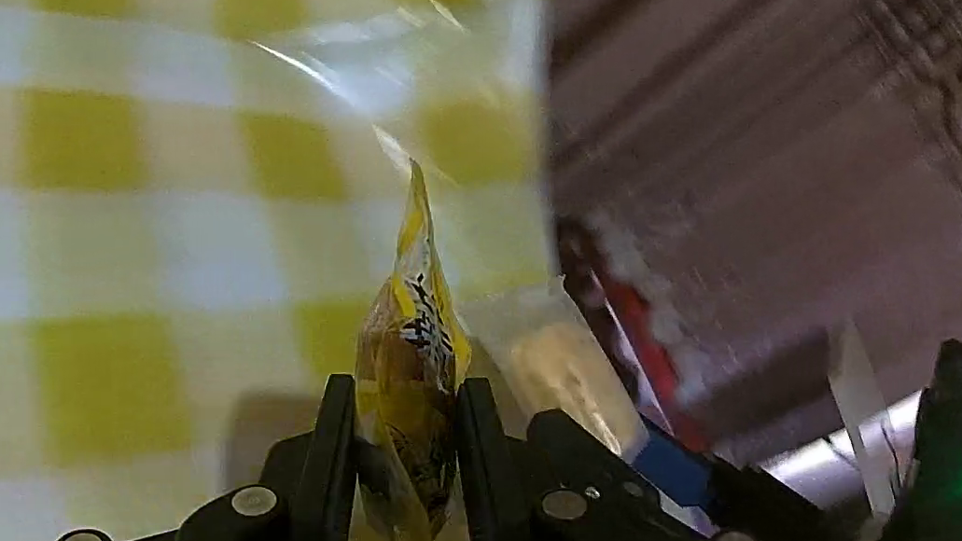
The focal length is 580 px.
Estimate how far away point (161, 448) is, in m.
0.18
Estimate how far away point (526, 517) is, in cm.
7.8
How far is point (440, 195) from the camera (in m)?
0.34
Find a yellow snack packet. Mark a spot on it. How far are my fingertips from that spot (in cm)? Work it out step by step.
Where the fingertips would meet: pixel (402, 393), depth ≈ 13.1 cm
Yellow snack packet: pixel (411, 342), depth ≈ 11.3 cm
Forward = object depth - fingertip depth = 11.3 - 13.1 = -1.8 cm
Right of the fingertips ≈ 0.2 cm
Down from the fingertips ≈ -1.5 cm
Total distance = √(forward² + right² + down²) = √((-1.8)² + 0.2² + (-1.5)²) = 2.4 cm
